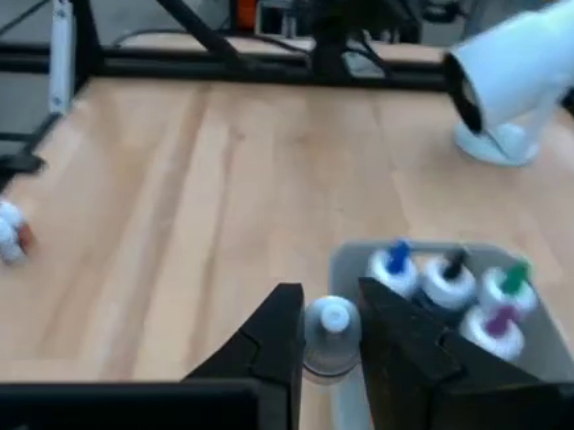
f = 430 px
**How far off is the surface at (x=261, y=143) from the surface at (x=432, y=293)? Use a full sentence.**
The direct distance between the surface at (x=432, y=293) and the surface at (x=261, y=143) works out to 13.1 in.

**If I drew a straight line from the surface at (x=566, y=30) to the surface at (x=490, y=110), how long would it be? Use a full sentence.**
The distance from the surface at (x=566, y=30) to the surface at (x=490, y=110) is 4.1 in.

**In this picture, how far from the camera is the surface at (x=432, y=293)? Use a full sentence.**
Looking through the camera, the surface at (x=432, y=293) is about 10.4 in away.

**Is the surface at (x=152, y=70) or the surface at (x=261, y=143) the nearer one? Use a full sentence.**
From the camera's viewpoint, the closer of the surface at (x=152, y=70) and the surface at (x=261, y=143) is the surface at (x=261, y=143).

